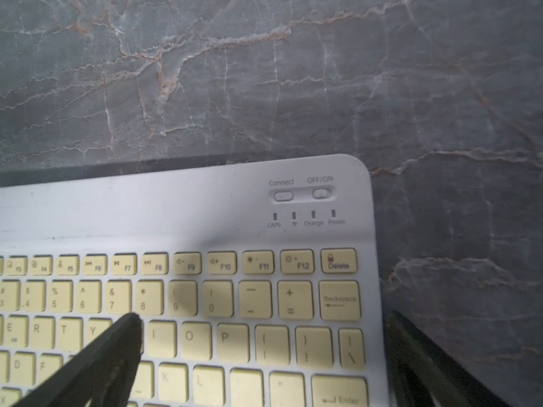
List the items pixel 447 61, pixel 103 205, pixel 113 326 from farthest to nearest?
pixel 103 205 > pixel 447 61 > pixel 113 326

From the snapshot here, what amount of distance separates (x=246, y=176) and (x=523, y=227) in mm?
110

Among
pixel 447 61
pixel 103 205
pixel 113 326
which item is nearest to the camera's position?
pixel 113 326

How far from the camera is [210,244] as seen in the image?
0.114 metres

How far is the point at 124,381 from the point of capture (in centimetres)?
8.7

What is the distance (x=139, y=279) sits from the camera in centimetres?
11.9

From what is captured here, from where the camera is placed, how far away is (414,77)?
107mm

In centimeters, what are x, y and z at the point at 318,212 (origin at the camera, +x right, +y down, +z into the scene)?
(2.0, 0.4, 10.7)

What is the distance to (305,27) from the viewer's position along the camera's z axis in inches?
4.62

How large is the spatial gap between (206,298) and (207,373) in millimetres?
30

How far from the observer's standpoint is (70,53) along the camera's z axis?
14.4 centimetres

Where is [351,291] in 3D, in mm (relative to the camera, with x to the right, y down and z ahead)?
(33, 34, 103)

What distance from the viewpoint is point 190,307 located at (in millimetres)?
113

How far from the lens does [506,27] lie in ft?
0.336

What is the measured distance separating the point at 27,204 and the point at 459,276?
217 millimetres

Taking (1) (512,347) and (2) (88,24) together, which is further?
(2) (88,24)

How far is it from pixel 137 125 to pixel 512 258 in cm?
17.9

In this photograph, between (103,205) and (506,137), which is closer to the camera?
(506,137)

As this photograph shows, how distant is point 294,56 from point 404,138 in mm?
62

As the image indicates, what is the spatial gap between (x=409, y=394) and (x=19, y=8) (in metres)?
0.294

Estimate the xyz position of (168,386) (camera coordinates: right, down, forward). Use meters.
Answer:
(-0.047, 0.078, 0.112)

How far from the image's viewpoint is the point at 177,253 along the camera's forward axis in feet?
0.382

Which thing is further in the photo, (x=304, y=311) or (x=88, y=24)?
(x=88, y=24)
